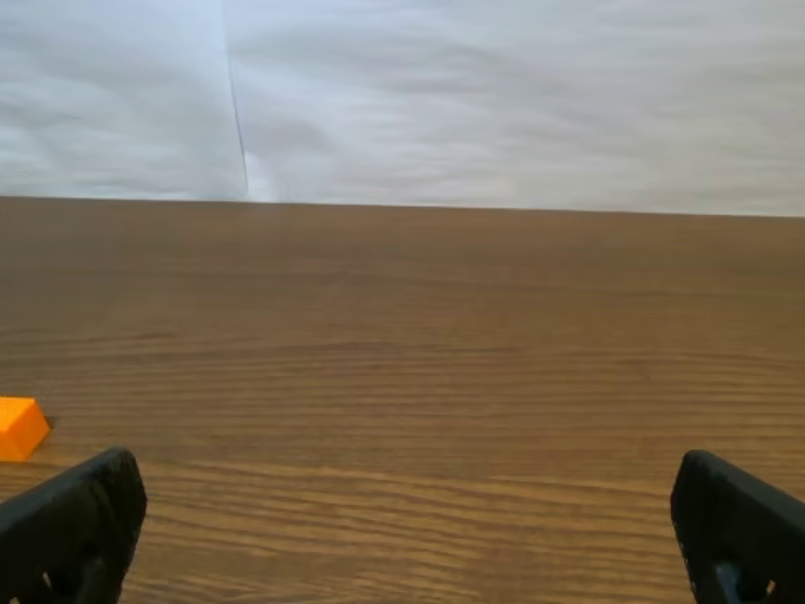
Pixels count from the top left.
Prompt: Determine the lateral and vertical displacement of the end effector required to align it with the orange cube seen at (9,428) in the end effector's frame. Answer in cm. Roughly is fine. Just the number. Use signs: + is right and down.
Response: [-23, 13]

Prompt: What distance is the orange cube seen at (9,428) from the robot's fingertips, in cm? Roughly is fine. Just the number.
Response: 31

